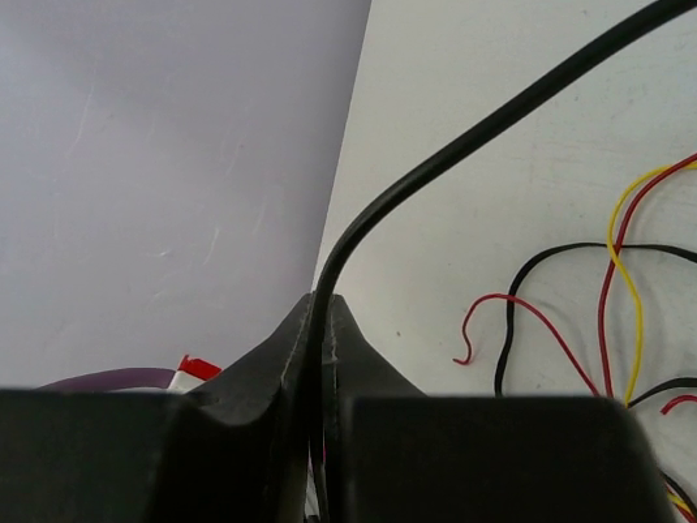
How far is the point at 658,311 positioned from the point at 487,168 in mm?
183

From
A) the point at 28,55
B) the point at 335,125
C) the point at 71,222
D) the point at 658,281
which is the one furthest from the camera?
the point at 335,125

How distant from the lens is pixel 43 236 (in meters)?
0.635

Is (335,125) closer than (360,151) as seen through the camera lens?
No

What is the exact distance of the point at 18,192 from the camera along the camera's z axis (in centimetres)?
61.3

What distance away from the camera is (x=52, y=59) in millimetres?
594

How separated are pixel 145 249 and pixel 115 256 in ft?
0.126

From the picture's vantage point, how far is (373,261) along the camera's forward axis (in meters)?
0.580

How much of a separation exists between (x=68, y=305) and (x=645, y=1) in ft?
2.270

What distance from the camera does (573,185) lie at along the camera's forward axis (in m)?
0.336

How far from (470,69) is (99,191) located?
1.571ft

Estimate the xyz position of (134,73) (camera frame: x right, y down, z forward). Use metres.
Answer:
(-0.269, -0.237, 0.631)

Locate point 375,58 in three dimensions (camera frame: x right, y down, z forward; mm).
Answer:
(35, -258, 640)

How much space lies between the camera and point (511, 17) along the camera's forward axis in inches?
16.18

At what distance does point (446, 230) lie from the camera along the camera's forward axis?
46.1cm

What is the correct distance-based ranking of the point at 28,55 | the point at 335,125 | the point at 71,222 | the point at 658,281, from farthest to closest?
the point at 335,125
the point at 71,222
the point at 28,55
the point at 658,281

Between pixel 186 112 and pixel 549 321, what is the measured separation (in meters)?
0.530

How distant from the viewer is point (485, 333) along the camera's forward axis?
1.308ft

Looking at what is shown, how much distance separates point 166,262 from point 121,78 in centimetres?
24.4

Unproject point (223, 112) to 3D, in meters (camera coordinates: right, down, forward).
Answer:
(-0.169, -0.201, 0.683)

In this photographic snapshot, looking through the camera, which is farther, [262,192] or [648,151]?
[262,192]

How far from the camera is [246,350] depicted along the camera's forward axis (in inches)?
30.64

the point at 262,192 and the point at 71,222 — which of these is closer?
the point at 71,222
